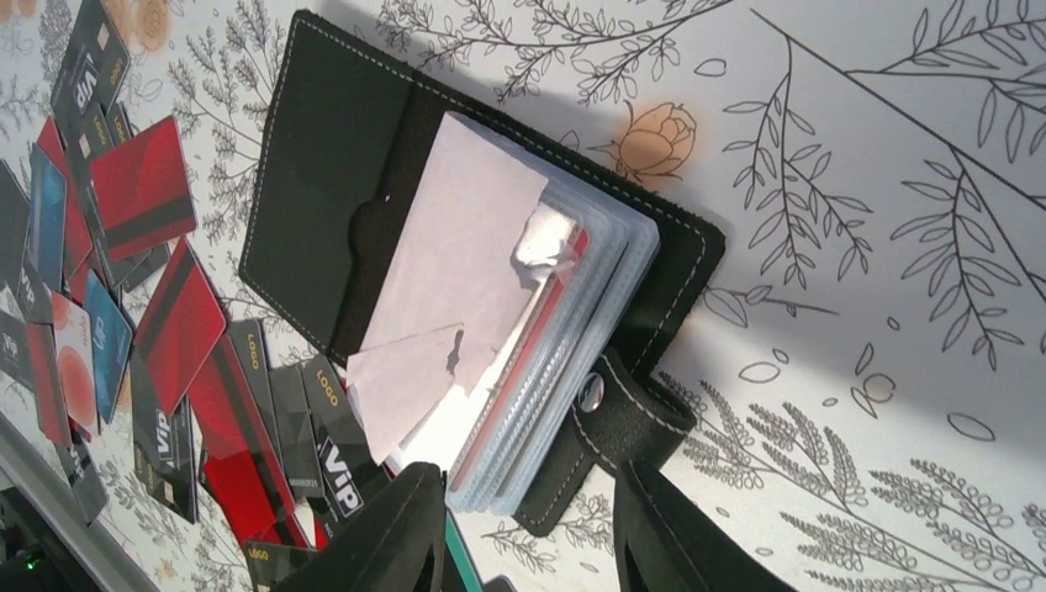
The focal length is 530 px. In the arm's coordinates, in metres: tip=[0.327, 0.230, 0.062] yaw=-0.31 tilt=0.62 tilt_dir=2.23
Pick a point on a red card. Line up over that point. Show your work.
Red card: pixel (147, 212)
Going straight down, the gripper lands at: (608, 433)
Offset right in the picture ≈ -0.253 m
Offset up in the picture ≈ 0.062 m
Picture right, in the arm's axes = (cos(yaw), sin(yaw)) = (cos(-0.31), sin(-0.31)) = (0.952, -0.305)
Picture up, in the arm's axes = (-sin(yaw), cos(yaw)) = (0.305, 0.952)
Move = offset right * picture right + offset up * picture up = -0.253 * (0.952, -0.305) + 0.062 * (0.305, 0.952) = (-0.222, 0.136) m
Goal = tip + move = (0.327, 0.230) + (-0.222, 0.136) = (0.105, 0.366) m
Length of the move = sqrt((-0.222)^2 + 0.136^2) = 0.260 m
Lined up before the move (within 0.02 m)? 0.260 >= 0.02, so no
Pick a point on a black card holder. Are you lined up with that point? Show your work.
Black card holder: pixel (358, 107)
Going straight down, the gripper lands at: (608, 433)
Offset right in the picture ≈ -0.090 m
Offset up in the picture ≈ 0.088 m
Picture right, in the arm's axes = (cos(yaw), sin(yaw)) = (cos(-0.31), sin(-0.31)) = (0.952, -0.305)
Picture up, in the arm's axes = (-sin(yaw), cos(yaw)) = (0.305, 0.952)
Move = offset right * picture right + offset up * picture up = -0.090 * (0.952, -0.305) + 0.088 * (0.305, 0.952) = (-0.059, 0.111) m
Goal = tip + move = (0.327, 0.230) + (-0.059, 0.111) = (0.268, 0.341) m
Length of the move = sqrt((-0.059)^2 + 0.111^2) = 0.126 m
Lined up (within 0.02 m)? 0.126 >= 0.02, so no
